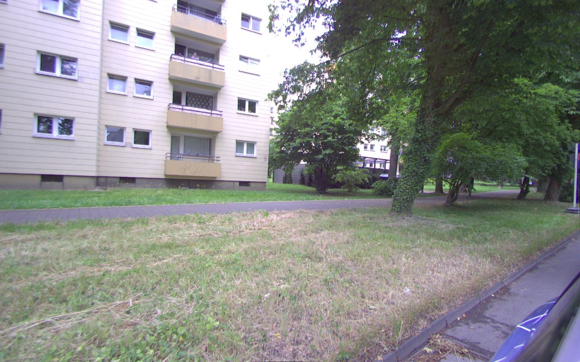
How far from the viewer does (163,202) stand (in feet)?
34.0

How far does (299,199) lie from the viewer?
13375mm

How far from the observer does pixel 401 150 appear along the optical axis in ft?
27.4

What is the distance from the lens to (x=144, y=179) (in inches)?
650

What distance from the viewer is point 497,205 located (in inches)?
573

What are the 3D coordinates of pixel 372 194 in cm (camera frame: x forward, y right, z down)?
(1899, 545, 102)

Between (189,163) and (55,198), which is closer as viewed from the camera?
(55,198)

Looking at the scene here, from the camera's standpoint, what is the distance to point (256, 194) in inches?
610

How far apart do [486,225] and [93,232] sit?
8863 mm

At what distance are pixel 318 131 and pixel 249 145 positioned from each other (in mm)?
5256

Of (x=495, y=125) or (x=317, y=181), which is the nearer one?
(x=495, y=125)

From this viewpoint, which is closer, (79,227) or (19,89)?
(79,227)

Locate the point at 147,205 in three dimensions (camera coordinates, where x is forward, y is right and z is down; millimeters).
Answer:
(9497, -4374, 845)

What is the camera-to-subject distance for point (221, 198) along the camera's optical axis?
1198 centimetres

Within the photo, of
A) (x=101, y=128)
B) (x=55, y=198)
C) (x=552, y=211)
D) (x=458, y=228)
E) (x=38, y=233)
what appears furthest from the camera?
(x=101, y=128)

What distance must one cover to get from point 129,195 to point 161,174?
15.6 ft

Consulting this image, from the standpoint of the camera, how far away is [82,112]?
13.8 m

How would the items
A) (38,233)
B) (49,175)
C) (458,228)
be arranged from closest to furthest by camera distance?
1. (38,233)
2. (458,228)
3. (49,175)

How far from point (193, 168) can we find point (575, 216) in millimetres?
17127

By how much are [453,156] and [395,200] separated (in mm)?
3089

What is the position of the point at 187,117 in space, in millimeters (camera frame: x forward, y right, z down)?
(16823, -5515, -3245)

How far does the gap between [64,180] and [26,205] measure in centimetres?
616

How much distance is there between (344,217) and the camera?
838 cm
